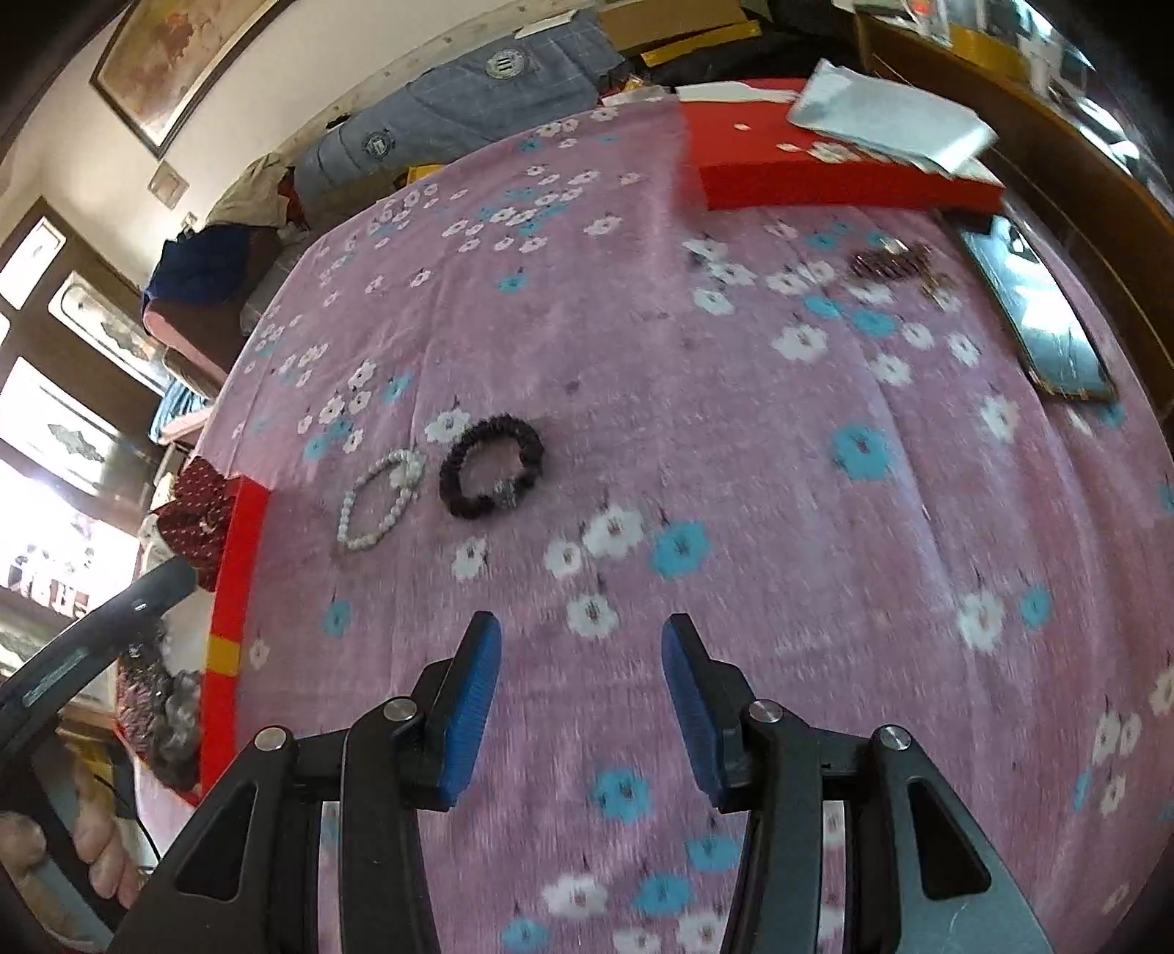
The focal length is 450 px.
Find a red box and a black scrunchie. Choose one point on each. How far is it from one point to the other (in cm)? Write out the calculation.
Red box: at (748, 157), depth ≈ 21.1 cm
Black scrunchie: at (507, 494), depth ≈ 20.5 cm
Difference across the image ≈ 26.2 cm
Depth difference = 21.1 − 20.5 = 0.6 cm
Straight-line distance = √(difference across the image² + depth difference²) = √(26.2² + 0.6²) = 26.2 cm
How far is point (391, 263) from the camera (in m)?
0.378
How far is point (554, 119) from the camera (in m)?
1.003
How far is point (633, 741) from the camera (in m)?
0.150
